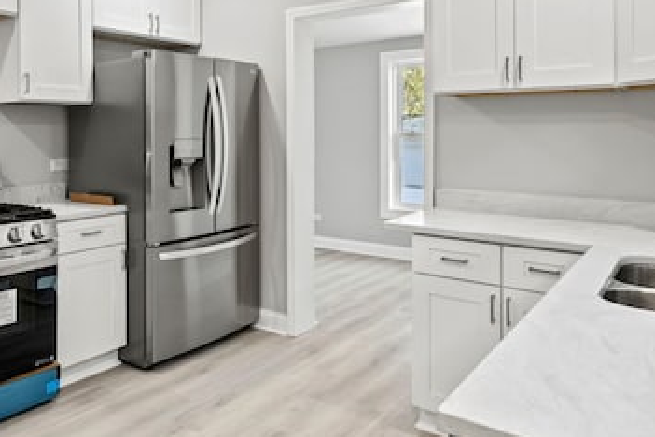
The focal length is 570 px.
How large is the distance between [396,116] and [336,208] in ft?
4.08

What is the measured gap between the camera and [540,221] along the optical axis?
2.75 m

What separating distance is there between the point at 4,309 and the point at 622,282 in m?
2.52

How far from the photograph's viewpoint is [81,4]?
3.23 m

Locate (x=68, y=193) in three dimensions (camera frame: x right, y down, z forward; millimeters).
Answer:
(-1694, -168, 3605)

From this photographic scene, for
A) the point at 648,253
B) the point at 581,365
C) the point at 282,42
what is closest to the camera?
the point at 581,365

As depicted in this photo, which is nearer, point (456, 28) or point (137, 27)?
point (456, 28)

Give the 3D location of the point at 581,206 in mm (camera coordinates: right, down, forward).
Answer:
(1173, -72, 2797)

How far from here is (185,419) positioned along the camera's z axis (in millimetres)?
2789

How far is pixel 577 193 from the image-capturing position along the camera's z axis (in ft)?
9.27

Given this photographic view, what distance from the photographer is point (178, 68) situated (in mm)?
3196

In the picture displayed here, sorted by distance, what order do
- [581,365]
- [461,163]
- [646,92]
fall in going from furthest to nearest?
[461,163] > [646,92] > [581,365]

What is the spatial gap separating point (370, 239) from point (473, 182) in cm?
336

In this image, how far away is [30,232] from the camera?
268 cm

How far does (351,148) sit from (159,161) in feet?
11.4

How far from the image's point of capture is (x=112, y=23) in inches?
135

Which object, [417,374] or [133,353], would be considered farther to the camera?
[133,353]

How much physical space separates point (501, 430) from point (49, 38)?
3.18 metres

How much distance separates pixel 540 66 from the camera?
2583 millimetres

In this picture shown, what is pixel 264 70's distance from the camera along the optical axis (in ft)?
12.6

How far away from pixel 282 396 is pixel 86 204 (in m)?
1.60

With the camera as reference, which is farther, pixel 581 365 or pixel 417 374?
pixel 417 374

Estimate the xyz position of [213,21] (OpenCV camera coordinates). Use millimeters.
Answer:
(-839, -1447, 4007)
